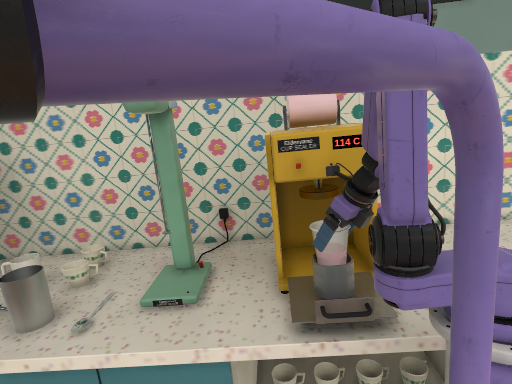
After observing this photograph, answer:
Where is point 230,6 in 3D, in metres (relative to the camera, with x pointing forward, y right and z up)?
(0.076, -0.006, 0.044)

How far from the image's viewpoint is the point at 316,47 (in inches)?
3.81

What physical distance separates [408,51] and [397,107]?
0.289 meters

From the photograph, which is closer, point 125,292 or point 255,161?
point 125,292

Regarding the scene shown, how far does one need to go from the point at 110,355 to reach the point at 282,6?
79.1cm

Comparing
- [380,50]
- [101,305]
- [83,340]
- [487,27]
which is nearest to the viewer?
[380,50]

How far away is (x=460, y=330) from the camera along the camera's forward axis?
28.2 centimetres

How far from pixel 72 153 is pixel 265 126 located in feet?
2.455

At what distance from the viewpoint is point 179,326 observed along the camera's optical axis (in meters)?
0.760

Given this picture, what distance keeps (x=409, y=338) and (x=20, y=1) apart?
30.01 inches

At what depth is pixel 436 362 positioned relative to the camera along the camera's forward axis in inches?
40.30

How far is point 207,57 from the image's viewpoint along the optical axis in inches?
2.96

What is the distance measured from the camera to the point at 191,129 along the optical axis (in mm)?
1188

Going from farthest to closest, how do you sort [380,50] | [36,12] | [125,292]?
[125,292] → [380,50] → [36,12]

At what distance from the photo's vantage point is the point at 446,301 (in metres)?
0.437

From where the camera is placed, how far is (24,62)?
0.170 feet

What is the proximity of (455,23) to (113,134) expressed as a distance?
1.261m

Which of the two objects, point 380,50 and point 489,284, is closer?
point 380,50

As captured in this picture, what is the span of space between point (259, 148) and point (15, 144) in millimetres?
941

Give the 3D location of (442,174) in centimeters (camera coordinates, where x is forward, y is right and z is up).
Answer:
(118.1, 68.9, 6.5)

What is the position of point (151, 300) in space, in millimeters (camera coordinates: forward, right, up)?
(849, -277, -288)

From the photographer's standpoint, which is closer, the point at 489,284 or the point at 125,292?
the point at 489,284

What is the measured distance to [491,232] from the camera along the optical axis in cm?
25.3
